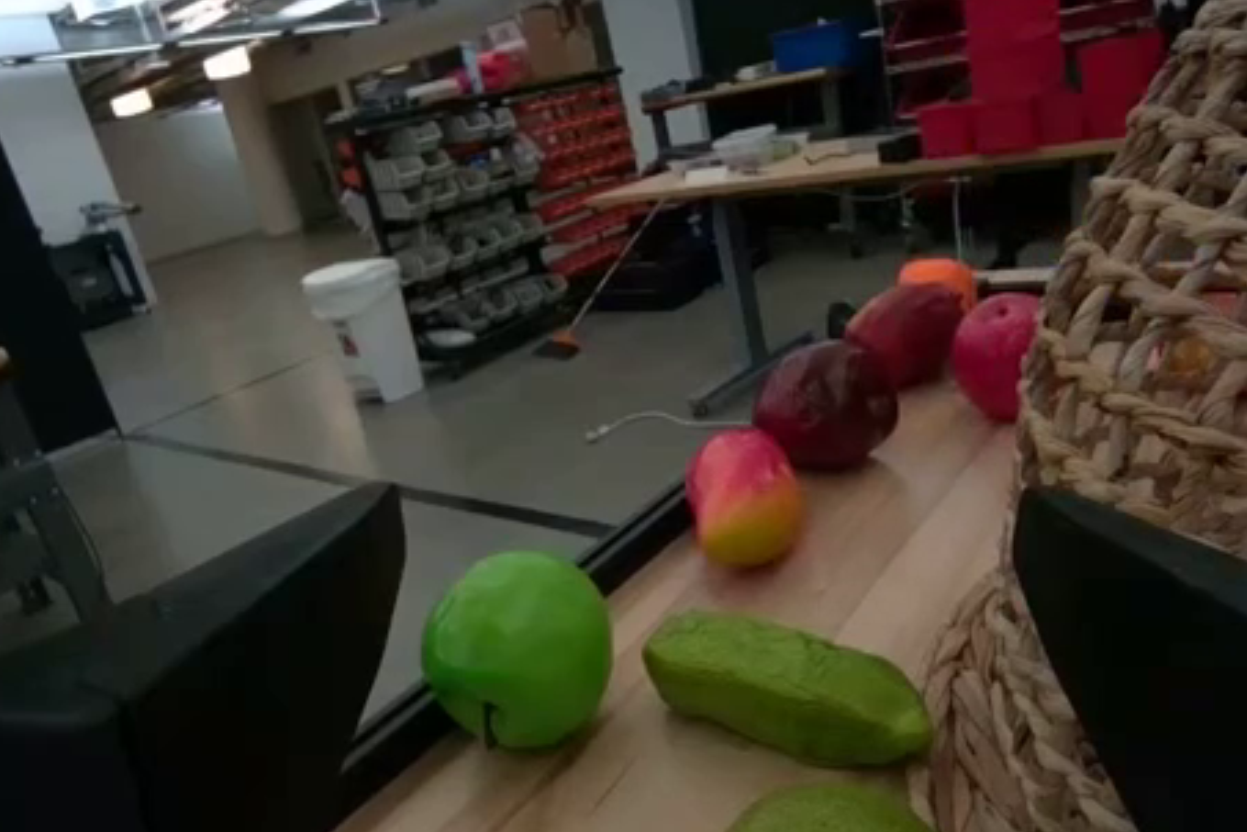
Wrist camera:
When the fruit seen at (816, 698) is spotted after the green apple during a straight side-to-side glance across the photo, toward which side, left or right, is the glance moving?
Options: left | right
right
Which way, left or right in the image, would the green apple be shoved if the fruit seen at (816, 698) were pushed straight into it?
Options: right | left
left
